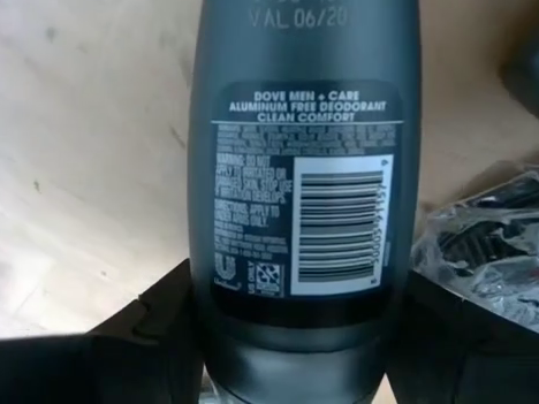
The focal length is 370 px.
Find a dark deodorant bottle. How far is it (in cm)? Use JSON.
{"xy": [305, 116], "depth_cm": 5.8}
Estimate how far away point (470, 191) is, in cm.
8.8
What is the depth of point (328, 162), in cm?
5.9
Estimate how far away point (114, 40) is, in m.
0.07
